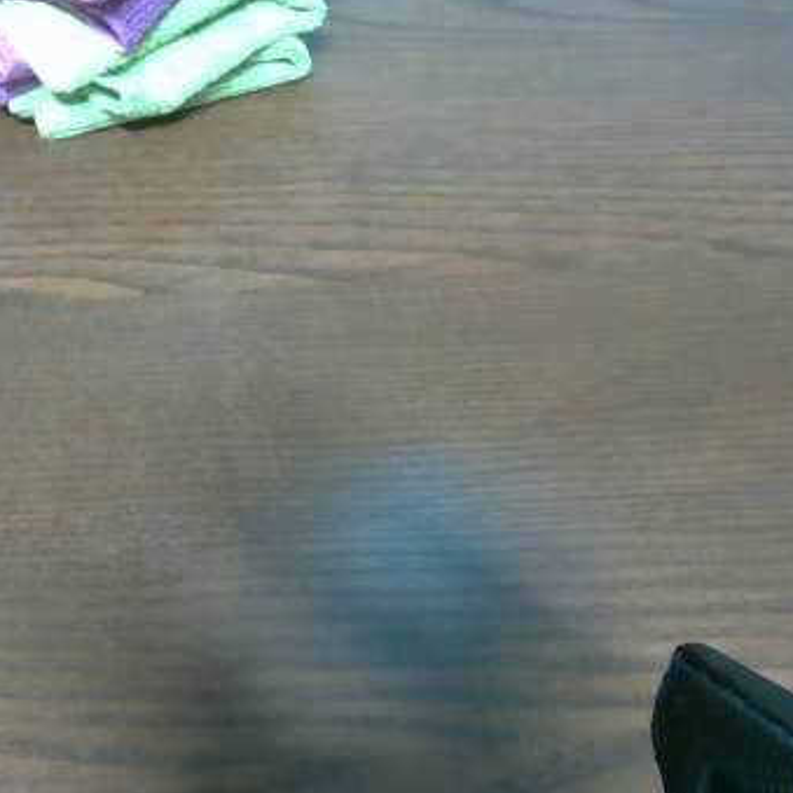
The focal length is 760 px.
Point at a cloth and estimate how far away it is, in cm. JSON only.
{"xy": [132, 94], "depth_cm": 36.8}
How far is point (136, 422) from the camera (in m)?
0.267
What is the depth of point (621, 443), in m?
0.257
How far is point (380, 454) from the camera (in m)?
0.256
